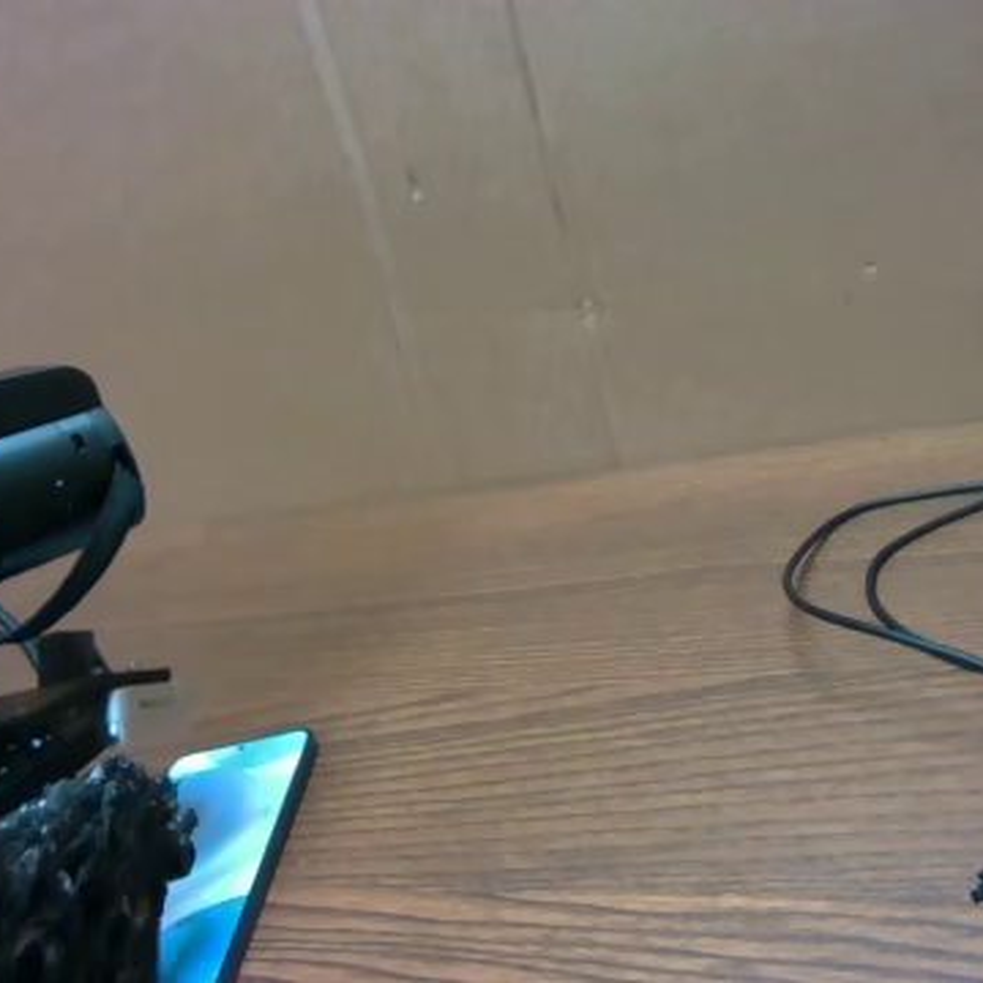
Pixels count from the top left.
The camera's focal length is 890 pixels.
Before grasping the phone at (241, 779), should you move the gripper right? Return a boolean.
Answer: False
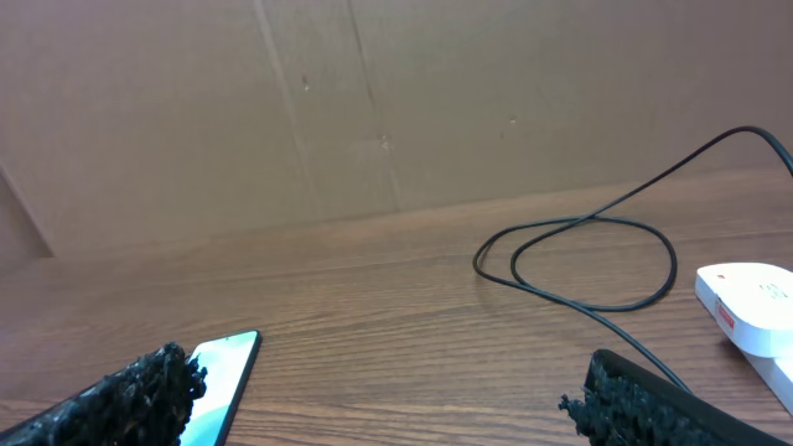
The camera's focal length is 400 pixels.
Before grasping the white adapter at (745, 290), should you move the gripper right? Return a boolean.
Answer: True
